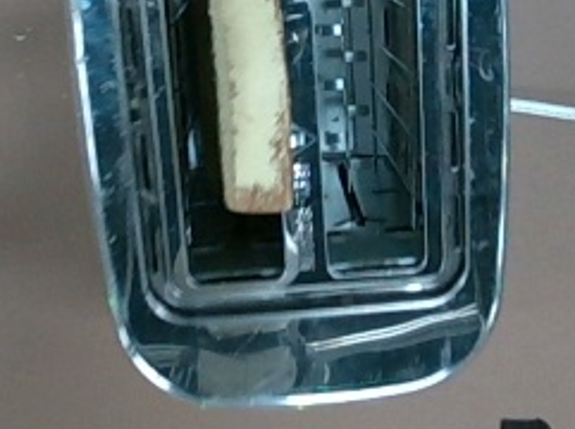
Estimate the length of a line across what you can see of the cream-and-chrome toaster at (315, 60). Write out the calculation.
Physical size ≈ 15.2 cm
Edges: (78, 71), (507, 52)
Apparent size = √((507 - 78)² + (71 - 52)²) = 429 px
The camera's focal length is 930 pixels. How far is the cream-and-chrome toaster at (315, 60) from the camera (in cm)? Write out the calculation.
Distance = focal length × physical size / apparent size = 930 × 15.2 / 429 = 33.0 cm
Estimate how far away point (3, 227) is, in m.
0.520
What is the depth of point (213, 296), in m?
0.345
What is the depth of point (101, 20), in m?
0.319
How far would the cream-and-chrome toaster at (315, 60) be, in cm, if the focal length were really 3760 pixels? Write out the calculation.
Distance = focal length × physical size / apparent size = 3760 × 15.2 / 429 = 133.2 cm
